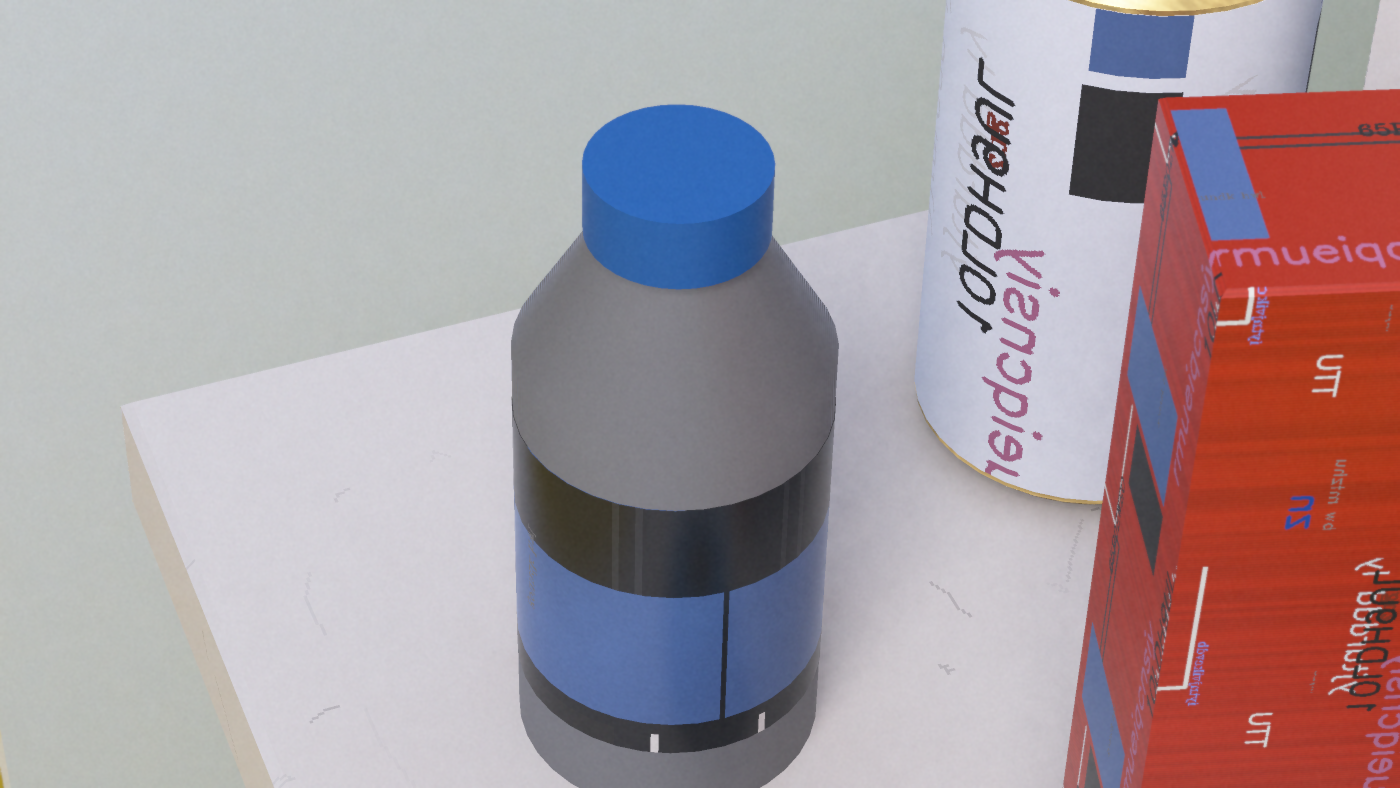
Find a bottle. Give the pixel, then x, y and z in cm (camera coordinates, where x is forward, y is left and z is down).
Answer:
(672,469), at (52.6, 0.4, 1.2)

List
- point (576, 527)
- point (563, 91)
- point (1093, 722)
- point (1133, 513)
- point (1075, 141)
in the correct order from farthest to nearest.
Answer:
point (563, 91)
point (1075, 141)
point (576, 527)
point (1093, 722)
point (1133, 513)

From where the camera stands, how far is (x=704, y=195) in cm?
51.3

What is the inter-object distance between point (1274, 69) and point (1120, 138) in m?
0.029

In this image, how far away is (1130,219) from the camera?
1.927ft

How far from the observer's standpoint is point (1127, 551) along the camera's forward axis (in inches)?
18.23

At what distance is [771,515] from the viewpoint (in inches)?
21.25

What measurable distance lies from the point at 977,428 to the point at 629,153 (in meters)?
0.137

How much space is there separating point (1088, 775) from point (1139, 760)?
0.125 feet

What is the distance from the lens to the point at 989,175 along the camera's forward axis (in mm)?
595

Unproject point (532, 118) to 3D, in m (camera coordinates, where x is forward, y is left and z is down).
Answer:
(0.959, 0.048, -0.079)

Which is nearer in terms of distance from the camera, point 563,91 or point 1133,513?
point 1133,513

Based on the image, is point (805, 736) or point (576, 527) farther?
point (805, 736)

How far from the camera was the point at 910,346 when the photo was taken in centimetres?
67.3

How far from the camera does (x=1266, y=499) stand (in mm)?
425

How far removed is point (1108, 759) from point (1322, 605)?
5.5 centimetres

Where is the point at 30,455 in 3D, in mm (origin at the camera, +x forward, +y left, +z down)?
(969, 194, 18)

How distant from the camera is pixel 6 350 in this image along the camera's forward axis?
941 mm
